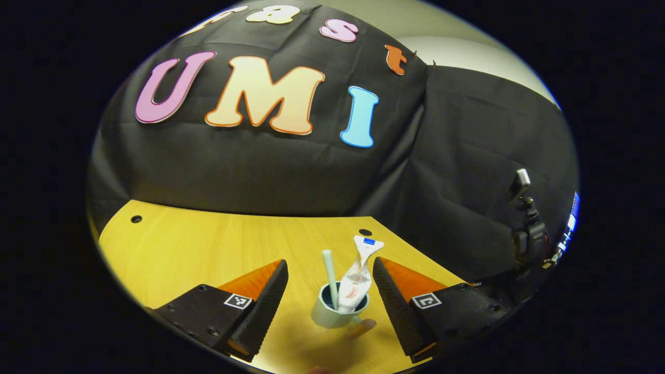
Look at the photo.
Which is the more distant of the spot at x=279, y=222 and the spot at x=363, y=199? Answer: The spot at x=363, y=199
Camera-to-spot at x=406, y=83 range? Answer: Approx. 65.8 cm
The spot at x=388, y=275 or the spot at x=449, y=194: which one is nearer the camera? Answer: The spot at x=388, y=275
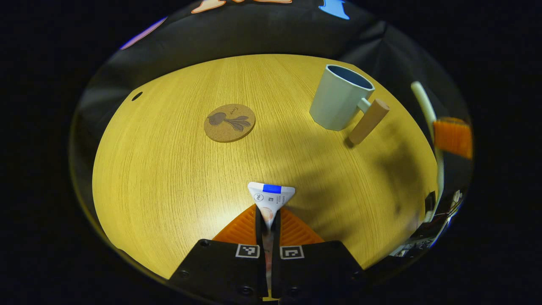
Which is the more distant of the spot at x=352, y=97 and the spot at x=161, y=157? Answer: The spot at x=161, y=157
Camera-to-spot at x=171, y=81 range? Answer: Approx. 27.9 cm
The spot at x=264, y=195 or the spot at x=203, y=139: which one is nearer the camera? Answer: The spot at x=264, y=195
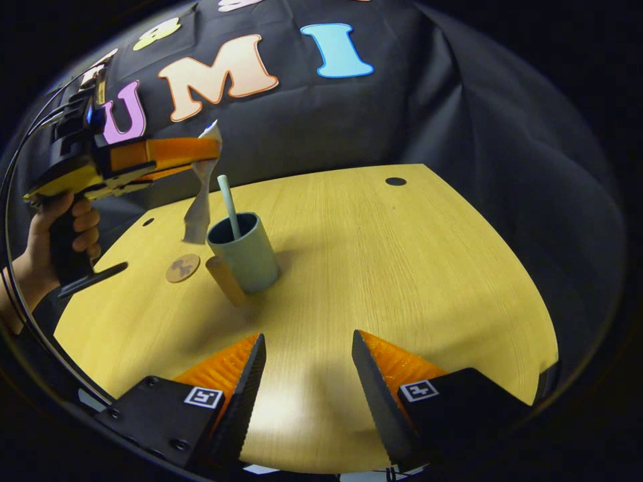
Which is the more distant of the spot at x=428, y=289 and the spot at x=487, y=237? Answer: The spot at x=487, y=237
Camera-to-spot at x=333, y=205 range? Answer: Approx. 42.2 cm
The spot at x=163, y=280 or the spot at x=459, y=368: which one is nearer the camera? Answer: The spot at x=459, y=368
